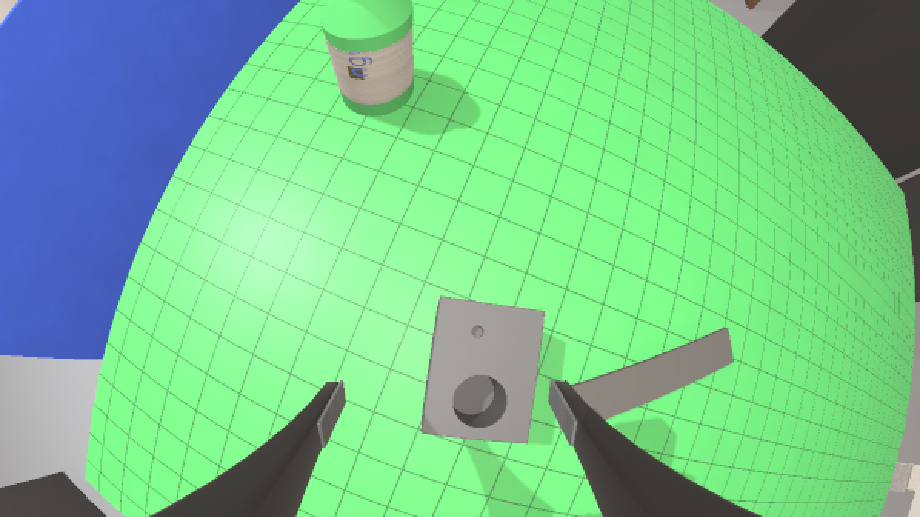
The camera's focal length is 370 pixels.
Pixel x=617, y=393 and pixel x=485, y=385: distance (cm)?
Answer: 9.1
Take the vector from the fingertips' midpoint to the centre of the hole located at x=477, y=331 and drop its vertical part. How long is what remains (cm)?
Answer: 2.8
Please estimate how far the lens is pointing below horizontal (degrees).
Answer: 76
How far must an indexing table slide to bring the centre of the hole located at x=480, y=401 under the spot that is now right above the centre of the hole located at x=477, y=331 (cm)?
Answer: 3.2
